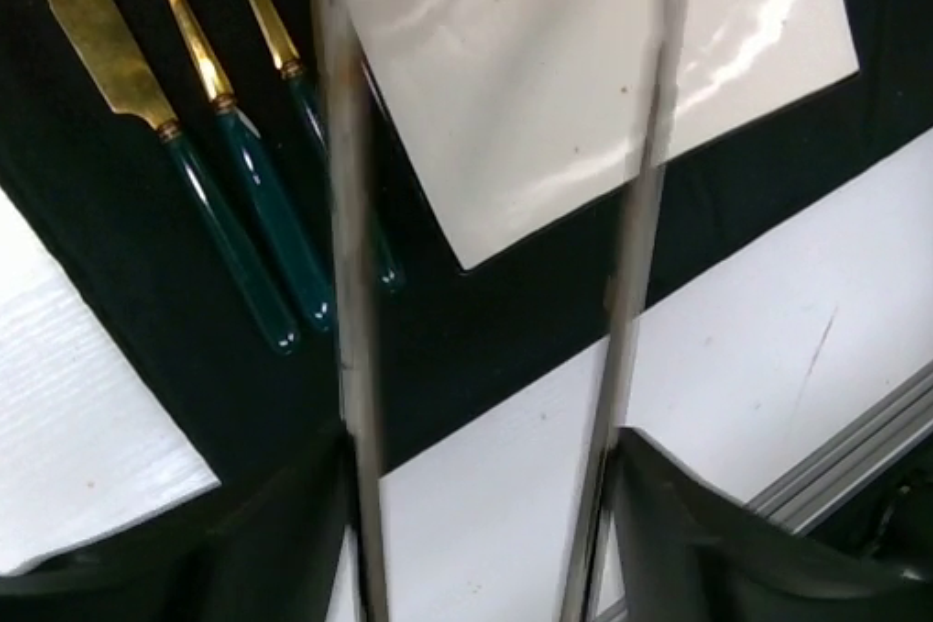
Compared with the jaws, the cutlery located at 81,4 is off to the left.
